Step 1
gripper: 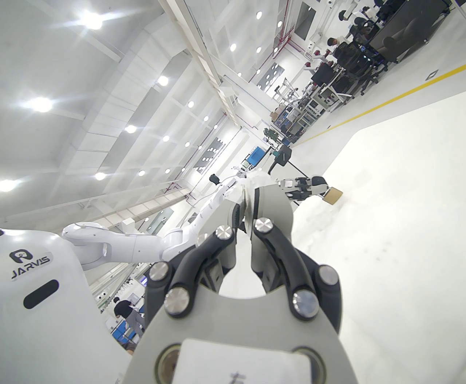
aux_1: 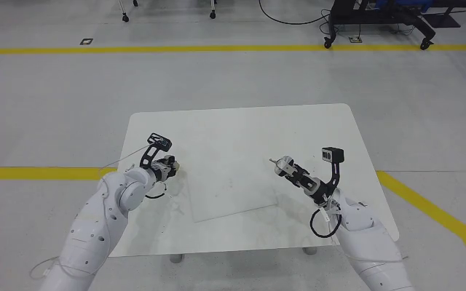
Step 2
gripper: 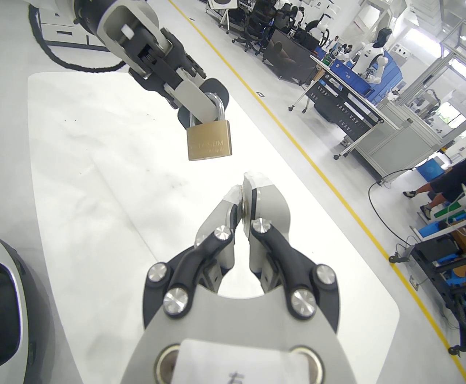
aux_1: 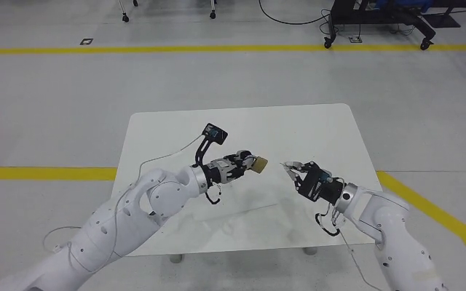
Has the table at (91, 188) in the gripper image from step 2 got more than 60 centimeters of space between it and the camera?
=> nope
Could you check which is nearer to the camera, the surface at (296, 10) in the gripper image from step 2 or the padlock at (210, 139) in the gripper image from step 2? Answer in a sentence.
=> Comparing the surface at (296, 10) in the gripper image from step 2 and the padlock at (210, 139) in the gripper image from step 2, the smaller distance from the camera belongs to the padlock at (210, 139) in the gripper image from step 2.
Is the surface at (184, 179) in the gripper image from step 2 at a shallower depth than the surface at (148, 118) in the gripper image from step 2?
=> yep
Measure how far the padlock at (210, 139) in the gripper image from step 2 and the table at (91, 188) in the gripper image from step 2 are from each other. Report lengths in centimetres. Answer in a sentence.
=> A string stretched from the padlock at (210, 139) in the gripper image from step 2 to the table at (91, 188) in the gripper image from step 2 would measure 26 centimeters.
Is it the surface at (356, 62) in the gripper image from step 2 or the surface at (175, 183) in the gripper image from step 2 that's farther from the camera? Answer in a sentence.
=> Out of the surface at (356, 62) in the gripper image from step 2 and the surface at (175, 183) in the gripper image from step 2, the one further from the camera is the surface at (356, 62) in the gripper image from step 2.
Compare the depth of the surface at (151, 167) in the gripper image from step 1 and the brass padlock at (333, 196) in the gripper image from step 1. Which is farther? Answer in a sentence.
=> Looking at the surface at (151, 167) in the gripper image from step 1 and the brass padlock at (333, 196) in the gripper image from step 1, the one further back is the surface at (151, 167) in the gripper image from step 1.
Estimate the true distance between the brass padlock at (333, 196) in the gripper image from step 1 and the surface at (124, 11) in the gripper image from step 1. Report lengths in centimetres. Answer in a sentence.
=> The distance separating the brass padlock at (333, 196) in the gripper image from step 1 and the surface at (124, 11) in the gripper image from step 1 is roughly 373 centimeters.
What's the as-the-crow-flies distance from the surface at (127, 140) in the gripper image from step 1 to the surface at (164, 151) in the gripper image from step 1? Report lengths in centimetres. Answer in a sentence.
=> A straight line from the surface at (127, 140) in the gripper image from step 1 to the surface at (164, 151) in the gripper image from step 1 would be 153 centimeters long.
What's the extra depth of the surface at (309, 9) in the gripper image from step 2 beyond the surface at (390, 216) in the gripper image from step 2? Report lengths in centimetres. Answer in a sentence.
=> The depth of the surface at (309, 9) in the gripper image from step 2 exceeds that of the surface at (390, 216) in the gripper image from step 2 by 169 centimeters.
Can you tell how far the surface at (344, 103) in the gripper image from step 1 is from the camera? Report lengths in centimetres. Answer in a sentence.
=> The depth of the surface at (344, 103) in the gripper image from step 1 is 493 centimeters.
